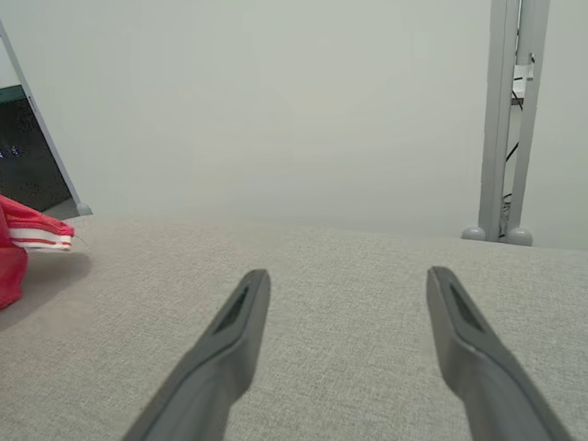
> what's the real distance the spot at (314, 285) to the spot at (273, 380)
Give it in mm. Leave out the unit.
101
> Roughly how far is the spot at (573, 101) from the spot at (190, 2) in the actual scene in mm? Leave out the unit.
618
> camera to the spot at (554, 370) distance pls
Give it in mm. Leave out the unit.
195
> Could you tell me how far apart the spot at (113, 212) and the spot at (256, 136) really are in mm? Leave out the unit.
505
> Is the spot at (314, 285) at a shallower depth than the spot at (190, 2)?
Yes
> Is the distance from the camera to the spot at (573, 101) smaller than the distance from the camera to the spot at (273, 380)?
No
